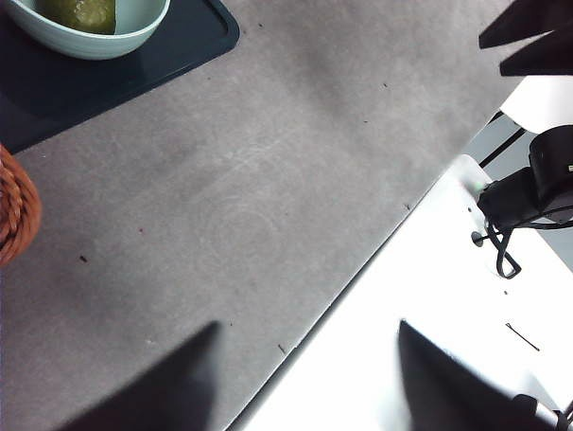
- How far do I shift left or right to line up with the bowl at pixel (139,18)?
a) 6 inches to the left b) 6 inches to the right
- a
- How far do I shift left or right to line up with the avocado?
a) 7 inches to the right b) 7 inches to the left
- b
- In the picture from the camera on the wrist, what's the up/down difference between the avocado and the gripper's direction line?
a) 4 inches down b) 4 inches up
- b
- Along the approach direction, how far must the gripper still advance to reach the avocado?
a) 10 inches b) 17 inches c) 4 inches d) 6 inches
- a
